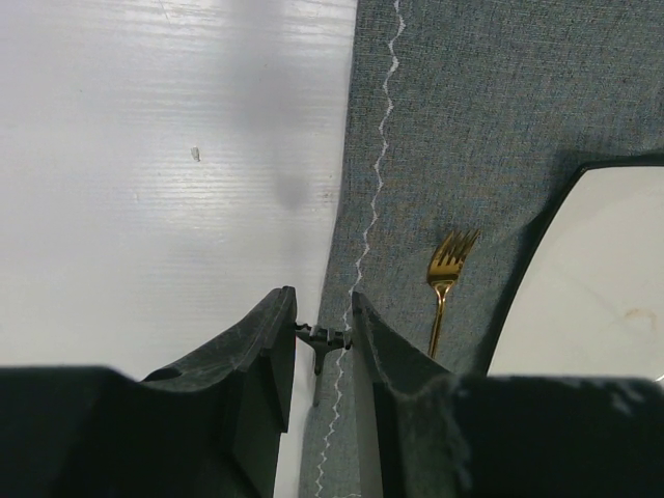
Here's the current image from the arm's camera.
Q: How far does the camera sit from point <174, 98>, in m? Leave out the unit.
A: 0.192
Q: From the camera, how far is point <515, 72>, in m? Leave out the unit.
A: 0.212
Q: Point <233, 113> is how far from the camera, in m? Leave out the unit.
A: 0.200
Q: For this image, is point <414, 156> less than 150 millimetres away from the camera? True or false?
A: False.
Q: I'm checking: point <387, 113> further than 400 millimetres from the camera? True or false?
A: False.
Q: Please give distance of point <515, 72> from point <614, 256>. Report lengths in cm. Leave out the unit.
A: 15.7
